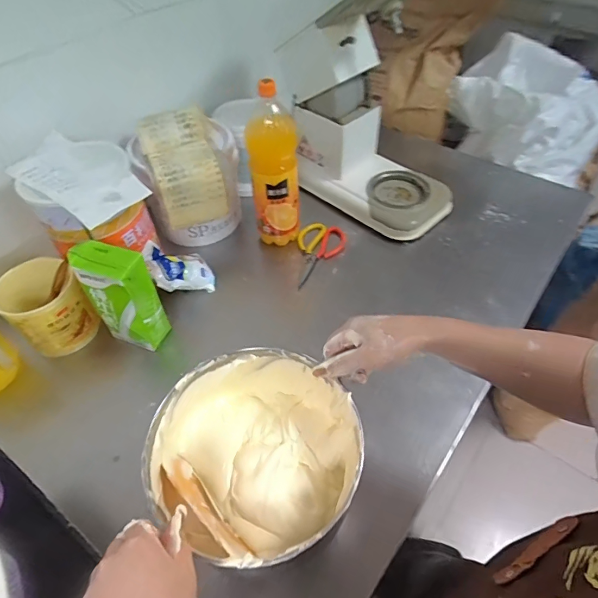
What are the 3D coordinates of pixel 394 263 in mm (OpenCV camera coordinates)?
(205, -76, 928)

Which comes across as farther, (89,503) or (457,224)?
(457,224)

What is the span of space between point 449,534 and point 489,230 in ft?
3.06

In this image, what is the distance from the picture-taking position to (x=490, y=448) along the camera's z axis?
147.4 centimetres

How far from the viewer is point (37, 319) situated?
0.71 meters

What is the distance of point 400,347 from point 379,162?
0.79 meters

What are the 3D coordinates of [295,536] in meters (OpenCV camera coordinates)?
(-0.004, 0.253, 0.458)

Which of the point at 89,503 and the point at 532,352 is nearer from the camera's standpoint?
the point at 532,352

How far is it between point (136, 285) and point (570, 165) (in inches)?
46.63

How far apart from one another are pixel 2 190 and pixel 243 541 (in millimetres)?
739

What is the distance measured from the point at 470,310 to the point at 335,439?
0.47 m

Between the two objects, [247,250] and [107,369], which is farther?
[247,250]

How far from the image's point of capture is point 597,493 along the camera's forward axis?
1.39 meters

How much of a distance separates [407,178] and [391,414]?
0.60 meters

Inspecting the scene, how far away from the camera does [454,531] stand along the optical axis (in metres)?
1.31

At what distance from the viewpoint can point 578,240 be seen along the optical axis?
1.18 m

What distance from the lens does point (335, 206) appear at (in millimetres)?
1023

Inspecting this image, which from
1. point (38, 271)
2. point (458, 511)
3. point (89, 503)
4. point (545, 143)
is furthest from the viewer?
point (458, 511)

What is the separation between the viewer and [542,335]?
0.44m

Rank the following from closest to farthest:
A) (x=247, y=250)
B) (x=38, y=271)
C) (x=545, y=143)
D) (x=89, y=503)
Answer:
(x=89, y=503)
(x=38, y=271)
(x=247, y=250)
(x=545, y=143)

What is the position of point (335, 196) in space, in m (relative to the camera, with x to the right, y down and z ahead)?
(0.087, -0.241, 1.010)

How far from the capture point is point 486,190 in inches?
48.34

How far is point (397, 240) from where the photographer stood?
3.117 ft
